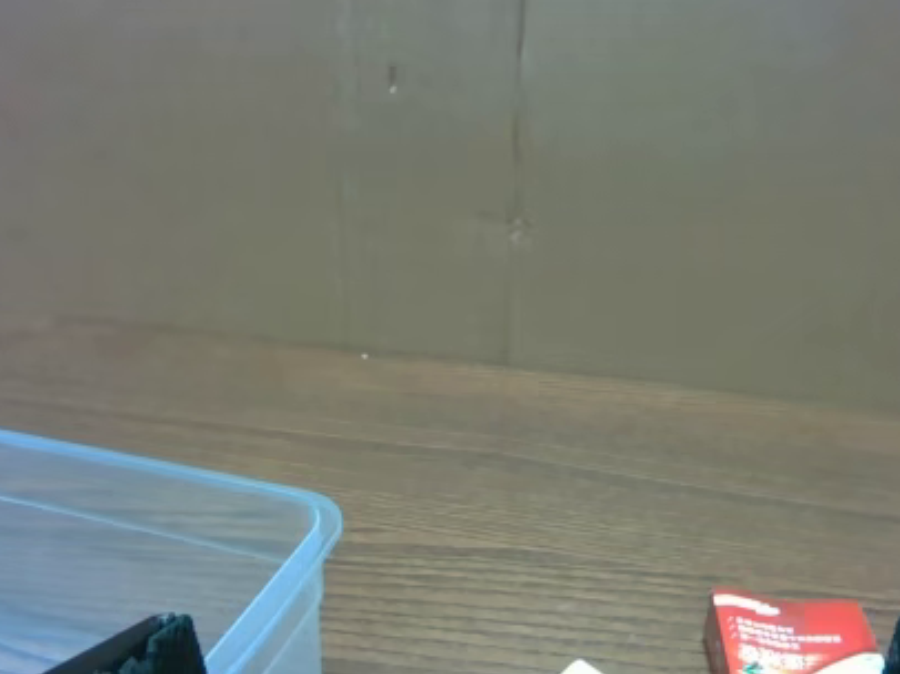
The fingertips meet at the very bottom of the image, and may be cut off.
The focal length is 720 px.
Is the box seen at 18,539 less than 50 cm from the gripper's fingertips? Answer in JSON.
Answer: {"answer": true}
